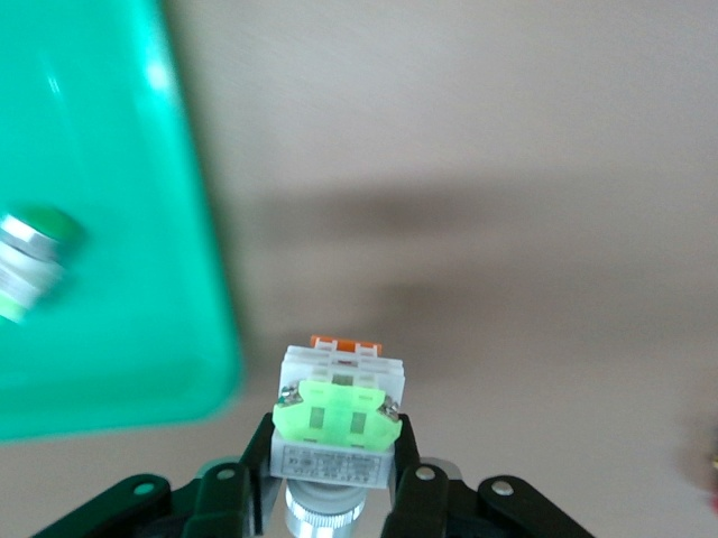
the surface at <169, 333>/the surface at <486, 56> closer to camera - the surface at <486, 56>
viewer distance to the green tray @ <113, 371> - 10.9 inches
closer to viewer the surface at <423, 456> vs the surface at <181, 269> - the surface at <181, 269>
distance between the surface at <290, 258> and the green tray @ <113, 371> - 5.5 inches
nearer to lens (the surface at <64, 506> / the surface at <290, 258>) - the surface at <290, 258>
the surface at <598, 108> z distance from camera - 9.0 inches
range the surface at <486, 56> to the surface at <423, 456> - 9.9 inches
